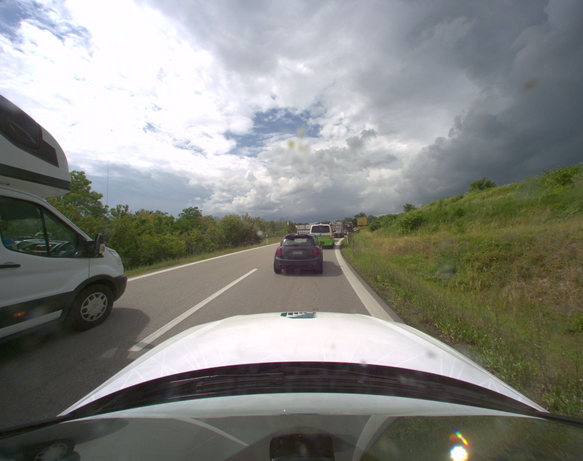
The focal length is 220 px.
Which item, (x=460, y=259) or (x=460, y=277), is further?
(x=460, y=259)

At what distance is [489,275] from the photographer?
657cm

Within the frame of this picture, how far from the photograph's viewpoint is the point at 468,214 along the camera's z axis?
1661 centimetres

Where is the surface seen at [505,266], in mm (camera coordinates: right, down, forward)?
(6056, 1050, 6291)

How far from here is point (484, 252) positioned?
24.7 ft

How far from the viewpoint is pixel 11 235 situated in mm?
2985

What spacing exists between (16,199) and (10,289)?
41.8 inches

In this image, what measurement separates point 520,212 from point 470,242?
8220 millimetres

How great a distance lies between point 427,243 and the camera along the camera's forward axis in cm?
1158

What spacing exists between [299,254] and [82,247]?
5.45m

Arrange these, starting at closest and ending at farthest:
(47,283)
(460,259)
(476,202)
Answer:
1. (47,283)
2. (460,259)
3. (476,202)

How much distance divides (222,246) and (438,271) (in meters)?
23.0

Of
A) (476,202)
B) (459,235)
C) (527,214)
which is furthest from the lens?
(476,202)

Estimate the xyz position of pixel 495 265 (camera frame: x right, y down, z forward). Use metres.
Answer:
(6.19, 1.12, 6.75)

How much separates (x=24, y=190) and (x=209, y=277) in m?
4.98

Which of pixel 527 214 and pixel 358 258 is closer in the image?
pixel 358 258

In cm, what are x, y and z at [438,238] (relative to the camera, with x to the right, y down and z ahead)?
(745, 49, 1134)

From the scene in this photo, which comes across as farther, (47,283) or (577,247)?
(577,247)

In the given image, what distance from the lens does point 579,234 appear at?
584 centimetres

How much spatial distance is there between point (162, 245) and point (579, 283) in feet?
67.1

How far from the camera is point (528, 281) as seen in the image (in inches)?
223

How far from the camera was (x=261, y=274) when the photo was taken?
7540 millimetres

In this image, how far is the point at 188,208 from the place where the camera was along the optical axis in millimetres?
76618
